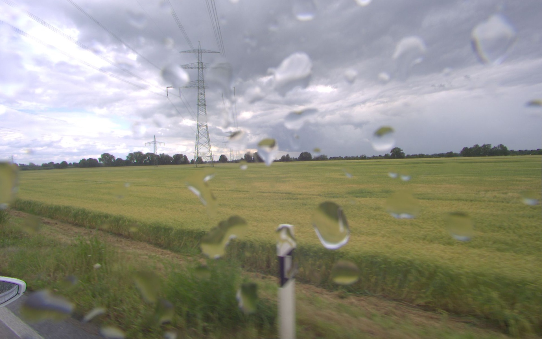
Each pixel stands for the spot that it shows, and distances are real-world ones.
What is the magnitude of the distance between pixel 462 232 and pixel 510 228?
168cm

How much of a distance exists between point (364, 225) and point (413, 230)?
1.50m

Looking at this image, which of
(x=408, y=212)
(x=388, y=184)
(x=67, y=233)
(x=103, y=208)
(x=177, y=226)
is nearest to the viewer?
(x=177, y=226)

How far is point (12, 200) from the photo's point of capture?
19.3 metres

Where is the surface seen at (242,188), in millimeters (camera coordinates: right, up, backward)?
(-2611, -1226, -24930)

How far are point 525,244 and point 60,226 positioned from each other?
15.9 meters

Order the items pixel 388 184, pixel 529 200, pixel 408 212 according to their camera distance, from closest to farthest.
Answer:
pixel 408 212
pixel 529 200
pixel 388 184

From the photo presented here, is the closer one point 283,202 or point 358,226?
point 358,226

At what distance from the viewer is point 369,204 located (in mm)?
14854

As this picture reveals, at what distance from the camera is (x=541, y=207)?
12156 mm

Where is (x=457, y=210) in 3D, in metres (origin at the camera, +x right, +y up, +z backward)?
(8.16, -1.53, -12.15)

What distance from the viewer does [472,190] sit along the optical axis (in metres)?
20.6

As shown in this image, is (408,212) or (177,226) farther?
(408,212)

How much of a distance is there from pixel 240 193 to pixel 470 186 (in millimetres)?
18673

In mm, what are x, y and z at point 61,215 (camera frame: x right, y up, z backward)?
(-10541, -1997, -13931)

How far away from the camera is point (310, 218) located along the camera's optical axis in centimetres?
1083

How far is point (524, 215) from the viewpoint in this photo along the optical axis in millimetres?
10672

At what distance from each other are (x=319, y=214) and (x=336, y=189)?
11374 mm

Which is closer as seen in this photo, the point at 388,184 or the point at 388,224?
the point at 388,224

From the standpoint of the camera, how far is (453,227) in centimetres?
913

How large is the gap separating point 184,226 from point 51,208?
10.8 m

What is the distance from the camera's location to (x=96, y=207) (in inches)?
555

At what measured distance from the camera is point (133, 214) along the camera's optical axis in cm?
1166
